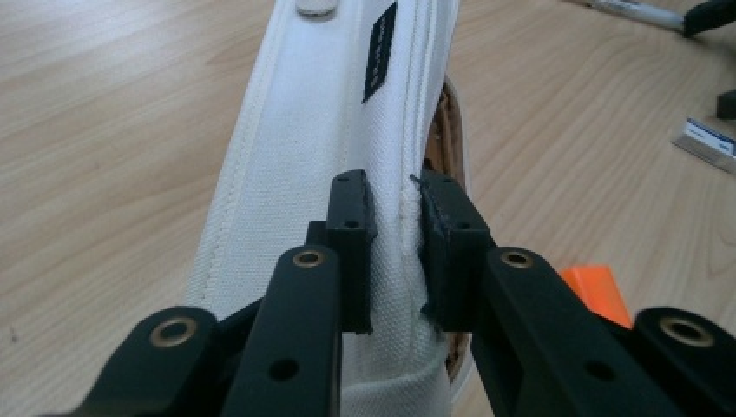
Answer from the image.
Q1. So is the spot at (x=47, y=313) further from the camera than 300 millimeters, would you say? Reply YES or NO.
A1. NO.

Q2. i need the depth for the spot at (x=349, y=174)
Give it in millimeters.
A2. 113 millimeters.

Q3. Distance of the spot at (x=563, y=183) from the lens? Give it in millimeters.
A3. 222 millimeters.

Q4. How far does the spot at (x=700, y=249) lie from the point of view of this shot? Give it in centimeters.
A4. 21.5 centimeters.

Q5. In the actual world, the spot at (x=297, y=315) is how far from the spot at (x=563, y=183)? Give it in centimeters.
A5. 20.7 centimeters.

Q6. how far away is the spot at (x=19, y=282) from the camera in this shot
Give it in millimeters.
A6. 151 millimeters.

